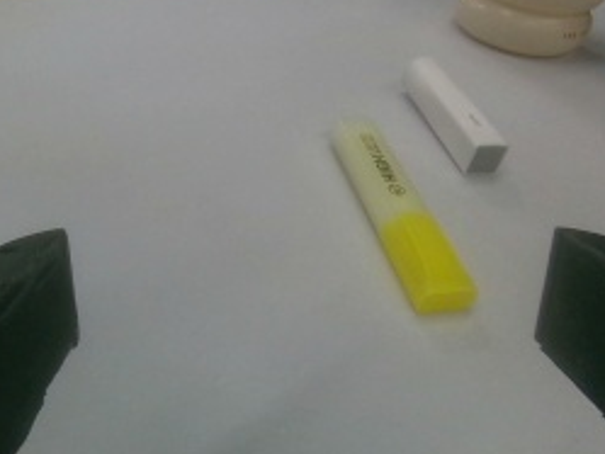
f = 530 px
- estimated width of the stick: 25 millimeters
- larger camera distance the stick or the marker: the stick
